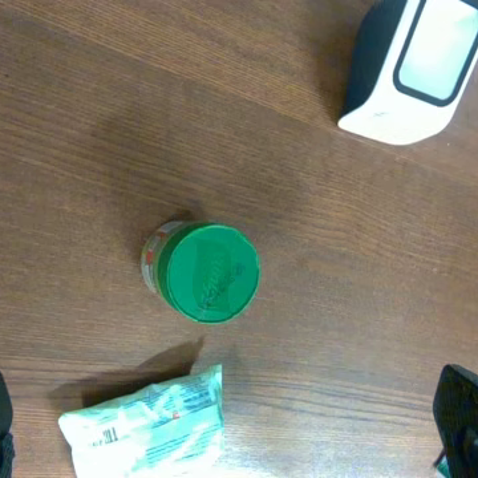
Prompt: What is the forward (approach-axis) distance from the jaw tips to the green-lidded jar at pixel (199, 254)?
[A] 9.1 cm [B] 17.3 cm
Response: B

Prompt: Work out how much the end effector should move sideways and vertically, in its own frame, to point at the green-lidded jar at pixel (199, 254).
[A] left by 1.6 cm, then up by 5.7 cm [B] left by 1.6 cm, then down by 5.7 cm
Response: B

